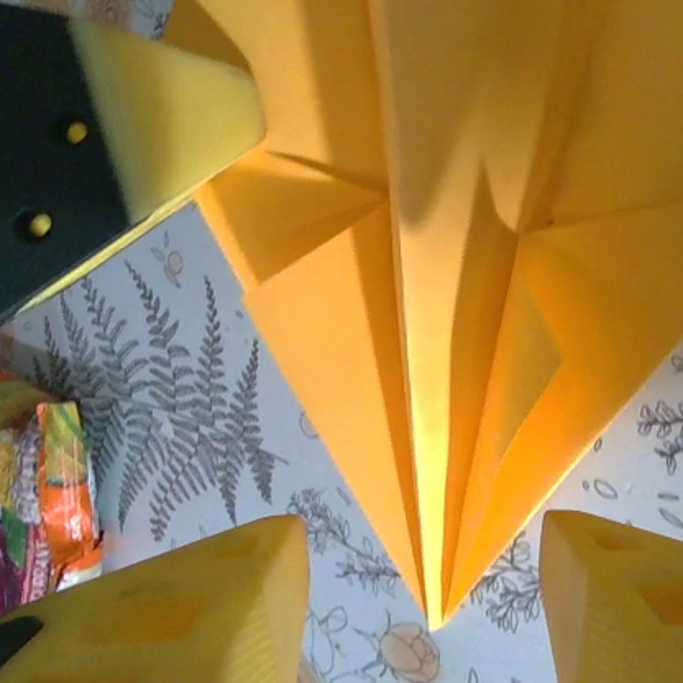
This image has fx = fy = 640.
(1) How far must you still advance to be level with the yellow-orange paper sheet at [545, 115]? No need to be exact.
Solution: Something like 5cm.
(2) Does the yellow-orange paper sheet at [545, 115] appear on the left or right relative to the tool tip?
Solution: Right, judging by the image.
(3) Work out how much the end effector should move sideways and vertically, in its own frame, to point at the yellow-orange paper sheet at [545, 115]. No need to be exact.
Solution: Shift 2cm right and 5cm up.
